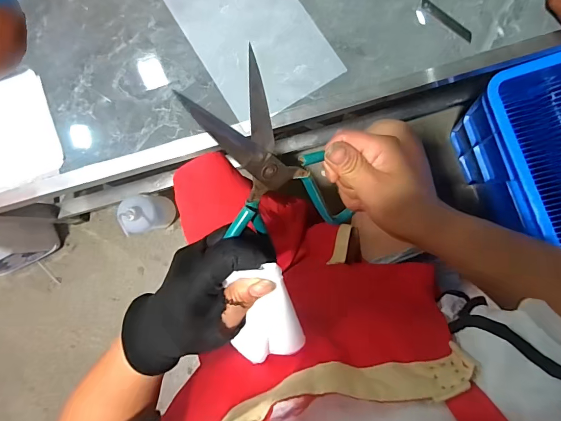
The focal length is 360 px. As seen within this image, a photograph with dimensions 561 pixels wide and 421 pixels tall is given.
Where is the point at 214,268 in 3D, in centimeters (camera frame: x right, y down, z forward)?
(-4.3, 3.6, 24.5)

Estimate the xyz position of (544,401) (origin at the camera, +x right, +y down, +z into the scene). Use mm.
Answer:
(147, 104, 214)

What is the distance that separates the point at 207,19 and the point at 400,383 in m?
0.572

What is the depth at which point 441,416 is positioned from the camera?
232 millimetres

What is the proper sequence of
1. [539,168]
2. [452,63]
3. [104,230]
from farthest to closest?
[104,230] > [539,168] > [452,63]

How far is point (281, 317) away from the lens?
10.84 inches

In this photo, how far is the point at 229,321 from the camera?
26.5 centimetres

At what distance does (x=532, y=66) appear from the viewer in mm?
579

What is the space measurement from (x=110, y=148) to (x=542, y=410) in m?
0.595

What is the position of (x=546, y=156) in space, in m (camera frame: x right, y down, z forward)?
(0.602, -0.127, 0.807)

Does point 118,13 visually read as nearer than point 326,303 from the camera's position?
No

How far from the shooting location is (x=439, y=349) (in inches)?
10.56

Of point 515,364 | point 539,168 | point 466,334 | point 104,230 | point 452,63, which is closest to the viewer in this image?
point 515,364

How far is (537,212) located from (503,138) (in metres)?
0.133

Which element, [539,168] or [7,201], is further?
[539,168]

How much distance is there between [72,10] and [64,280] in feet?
2.353

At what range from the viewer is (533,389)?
220mm

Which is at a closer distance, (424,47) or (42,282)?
(424,47)

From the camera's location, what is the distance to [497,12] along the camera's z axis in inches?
21.28

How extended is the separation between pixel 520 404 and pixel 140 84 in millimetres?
602

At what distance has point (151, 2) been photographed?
0.575 meters

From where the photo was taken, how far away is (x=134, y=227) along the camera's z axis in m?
0.816

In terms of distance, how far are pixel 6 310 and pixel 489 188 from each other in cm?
126.1
